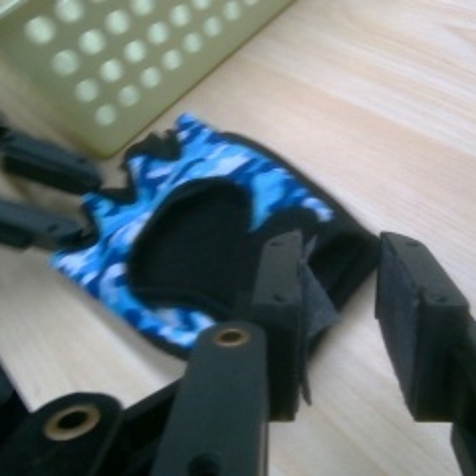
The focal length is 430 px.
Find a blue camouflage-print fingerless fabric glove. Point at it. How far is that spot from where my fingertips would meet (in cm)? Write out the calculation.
Where the fingertips would meet: at (334, 263), depth ≈ 11.2 cm
Blue camouflage-print fingerless fabric glove: at (215, 197), depth ≈ 17.5 cm
Forward = object depth − fingertip depth = 17.5 − 11.2 = 6.3 cm
Right of the fingertips ≈ -4.3 cm
Down from the fingertips ≈ -2.3 cm
Straight-line distance = √(forward² + right² + down²) = √(6.3² + (-4.3)² + (-2.3)²) = 8.0 cm
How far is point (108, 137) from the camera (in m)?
0.222
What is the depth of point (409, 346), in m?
0.078
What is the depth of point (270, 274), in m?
0.084
